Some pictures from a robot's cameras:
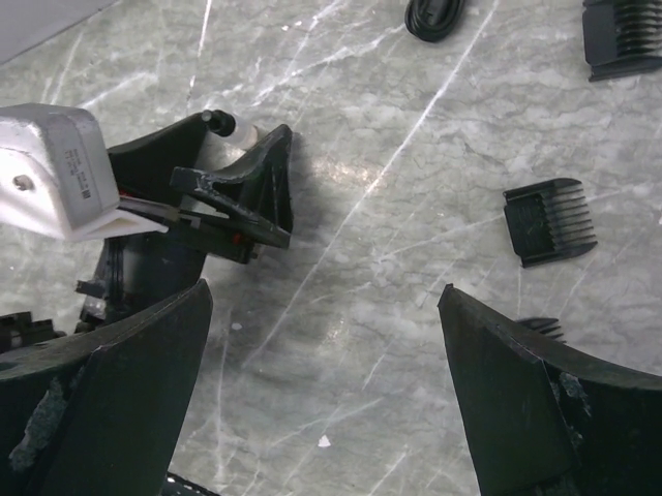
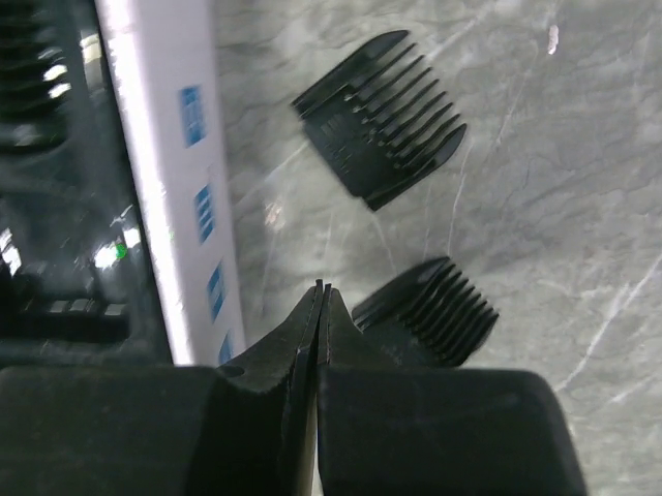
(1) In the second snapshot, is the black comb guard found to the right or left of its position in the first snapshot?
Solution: Left
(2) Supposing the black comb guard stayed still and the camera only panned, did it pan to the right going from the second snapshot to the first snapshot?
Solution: No
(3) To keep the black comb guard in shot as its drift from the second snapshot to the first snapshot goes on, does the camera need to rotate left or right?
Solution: Right
